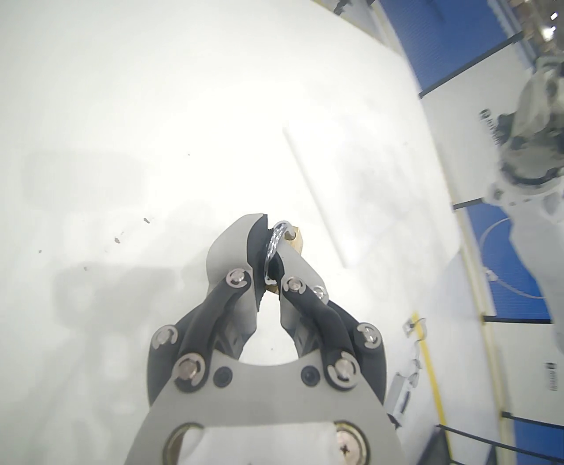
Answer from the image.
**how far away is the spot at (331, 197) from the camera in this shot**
0.277 m

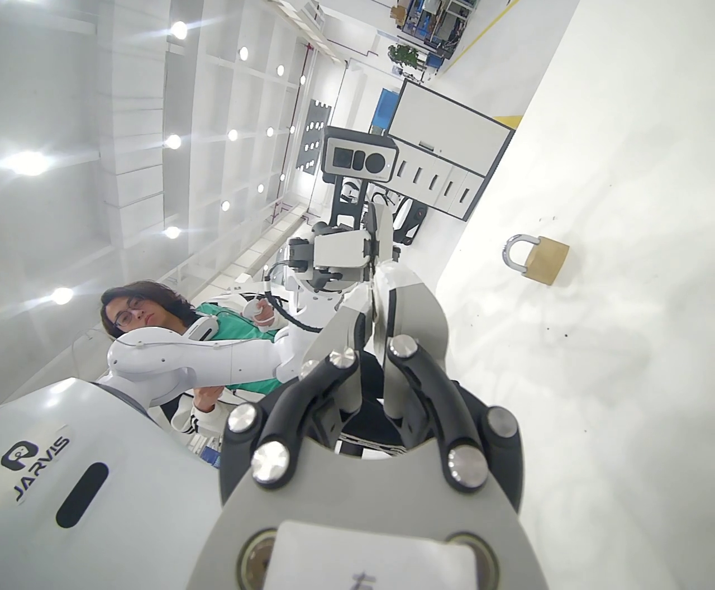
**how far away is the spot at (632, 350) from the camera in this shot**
0.182 m

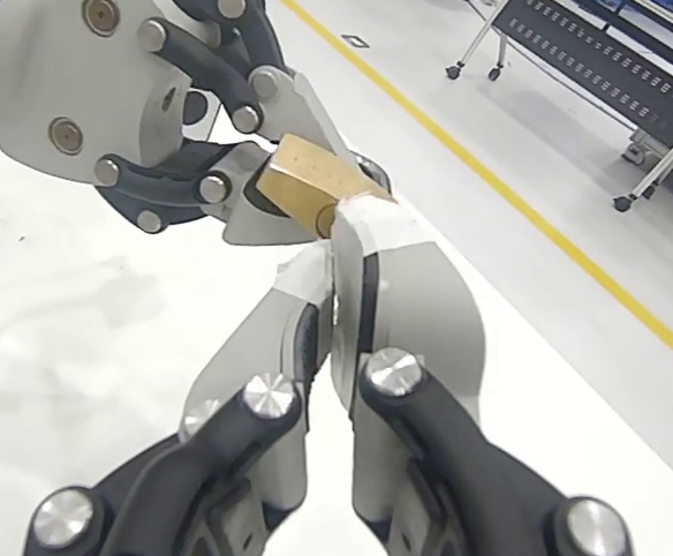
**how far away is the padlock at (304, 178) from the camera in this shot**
0.149 m

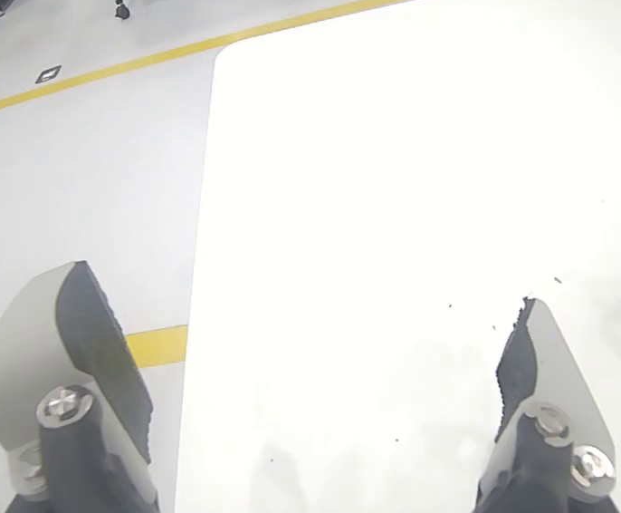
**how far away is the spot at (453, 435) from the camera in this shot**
0.203 m

